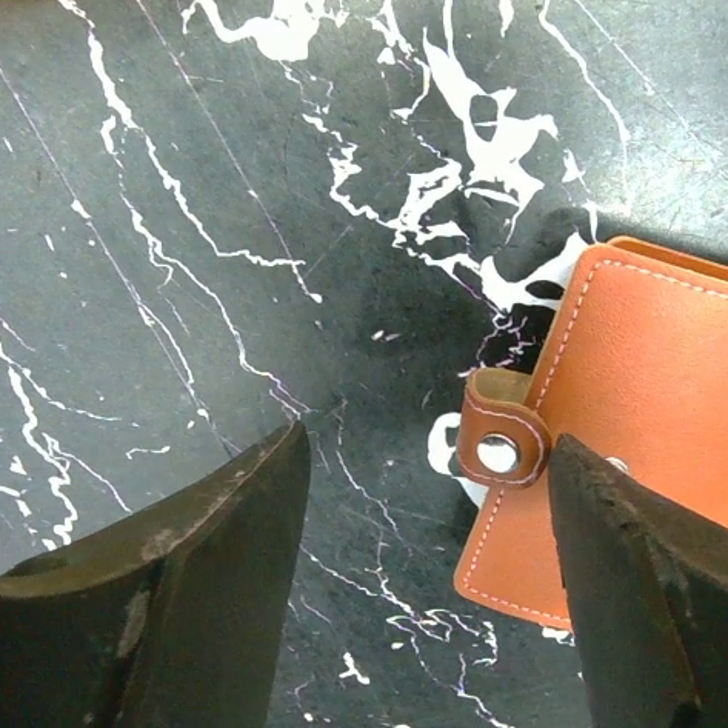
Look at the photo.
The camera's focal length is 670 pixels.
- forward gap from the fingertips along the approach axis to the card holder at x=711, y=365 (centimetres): 1.2
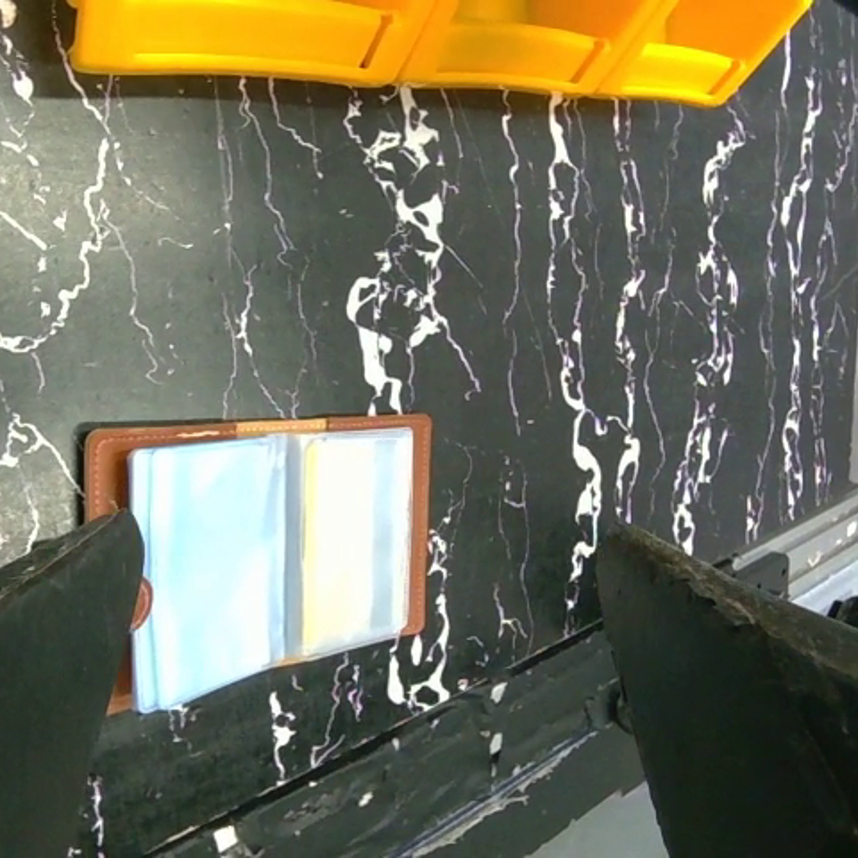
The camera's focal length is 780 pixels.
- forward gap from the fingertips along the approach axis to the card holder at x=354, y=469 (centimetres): 12.0
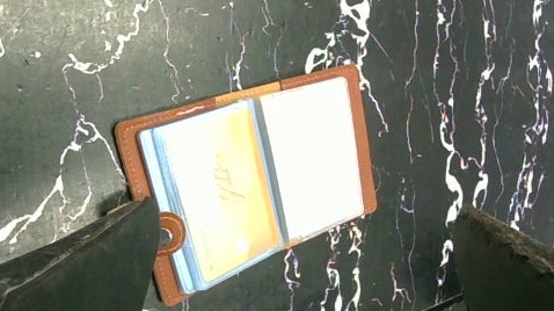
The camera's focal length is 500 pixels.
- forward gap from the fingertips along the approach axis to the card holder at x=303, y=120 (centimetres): 13.0
